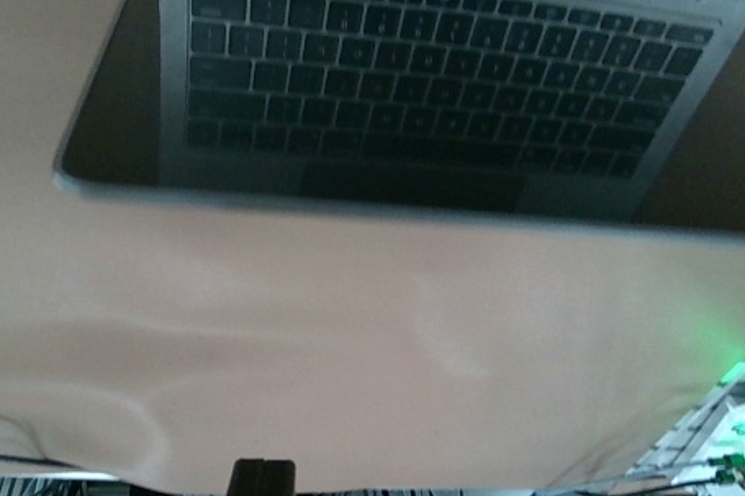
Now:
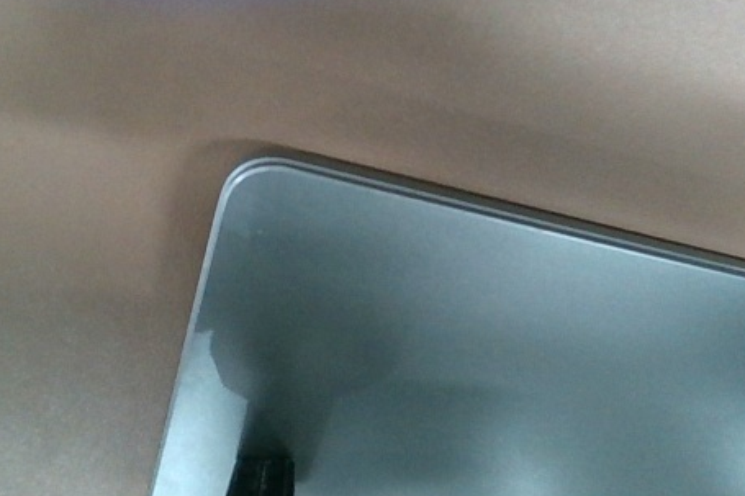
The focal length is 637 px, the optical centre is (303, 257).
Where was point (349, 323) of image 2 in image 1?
out of view
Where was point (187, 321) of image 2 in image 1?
out of view
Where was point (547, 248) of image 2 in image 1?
out of view
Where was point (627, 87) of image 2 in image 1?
out of view
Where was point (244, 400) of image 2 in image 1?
out of view
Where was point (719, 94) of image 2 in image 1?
out of view
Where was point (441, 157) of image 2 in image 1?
out of view
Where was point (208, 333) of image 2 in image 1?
out of view
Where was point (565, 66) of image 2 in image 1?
out of view
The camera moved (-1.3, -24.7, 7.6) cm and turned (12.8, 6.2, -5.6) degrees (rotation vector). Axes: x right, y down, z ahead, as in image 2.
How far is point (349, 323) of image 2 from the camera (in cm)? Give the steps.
Match in image 1: out of view, so can't triangulate
Depth ~ 14.3 cm
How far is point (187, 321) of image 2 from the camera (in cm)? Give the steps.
Match in image 1: out of view, so can't triangulate
Depth ~ 14.5 cm
